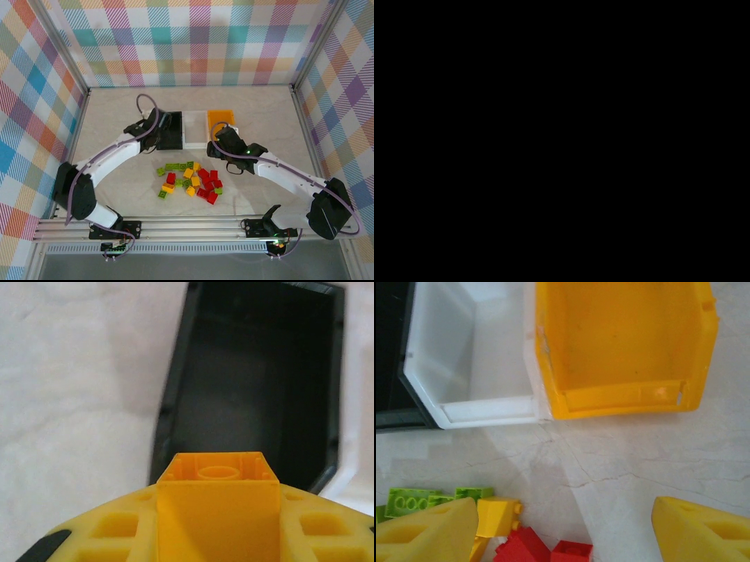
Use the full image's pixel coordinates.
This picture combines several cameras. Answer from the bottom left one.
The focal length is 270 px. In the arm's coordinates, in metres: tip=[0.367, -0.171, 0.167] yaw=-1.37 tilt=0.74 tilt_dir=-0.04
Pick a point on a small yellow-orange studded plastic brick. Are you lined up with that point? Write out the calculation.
Small yellow-orange studded plastic brick: at (219, 499)
Spot straight below the gripper: (218, 499)
Error right in the picture ≈ -0.005 m
Error up in the picture ≈ 0.003 m
Picture right, in the arm's axes = (cos(yaw), sin(yaw)) = (cos(-1.37), sin(-1.37)) = (0.199, -0.980)
Picture up, in the arm's axes = (-sin(yaw), cos(yaw)) = (0.980, 0.199)
Move = error right · picture right + error up · picture up = -0.005 · (0.199, -0.980) + 0.003 · (0.980, 0.199) = (0.002, 0.005) m
Goal = tip + move = (0.367, -0.171) + (0.002, 0.005) = (0.369, -0.166) m
Length of the move = √(0.002² + 0.005²) = 0.005 m
Lined up (within 0.02 m)? 0.005 < 0.02, so yes
